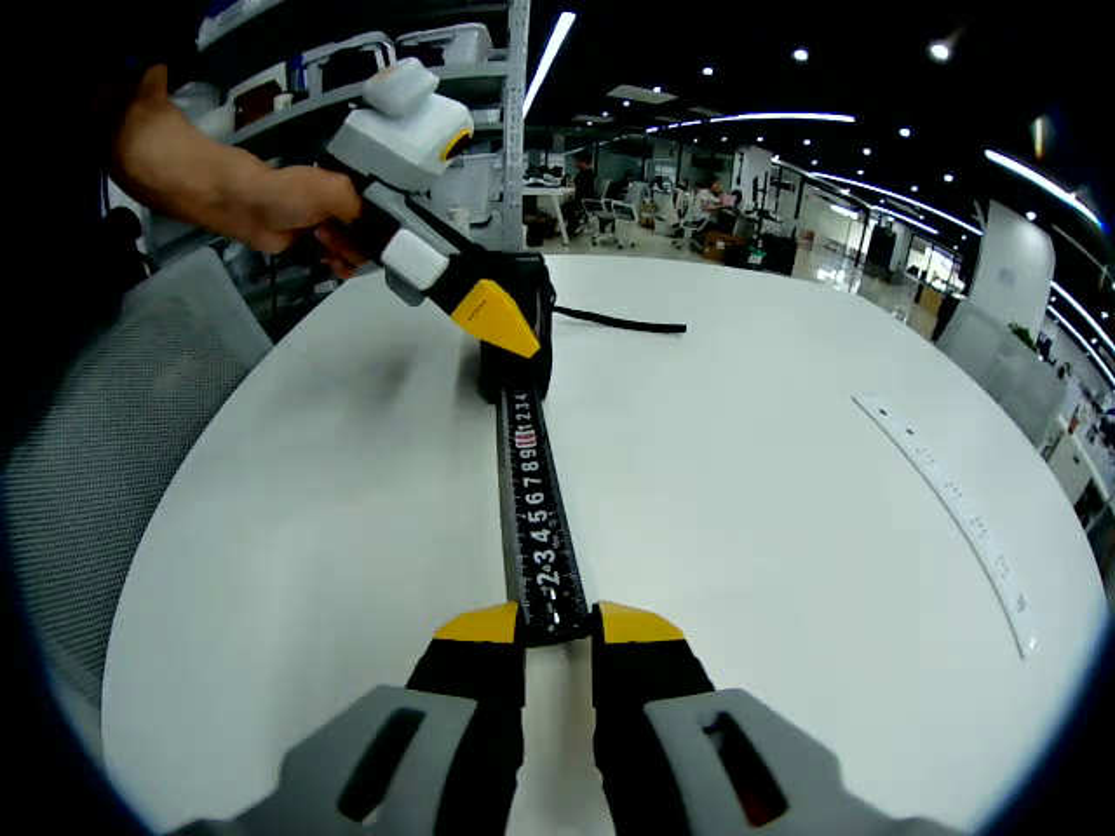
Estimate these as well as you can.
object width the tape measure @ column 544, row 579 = 0.9in.
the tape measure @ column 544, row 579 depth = 4.7in.
